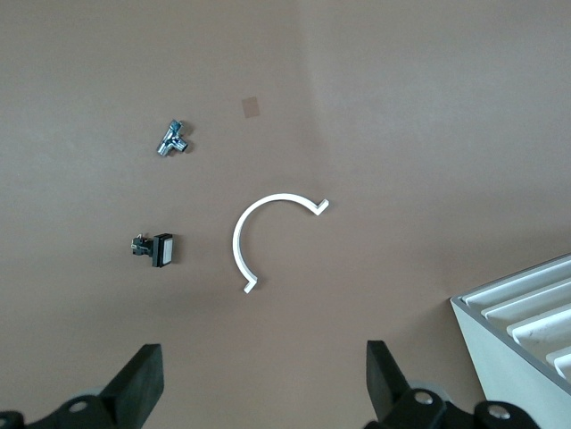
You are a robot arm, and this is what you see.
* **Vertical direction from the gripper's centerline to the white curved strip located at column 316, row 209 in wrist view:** up
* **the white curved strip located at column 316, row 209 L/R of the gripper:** right
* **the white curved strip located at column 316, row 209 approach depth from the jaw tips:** 38.6 cm
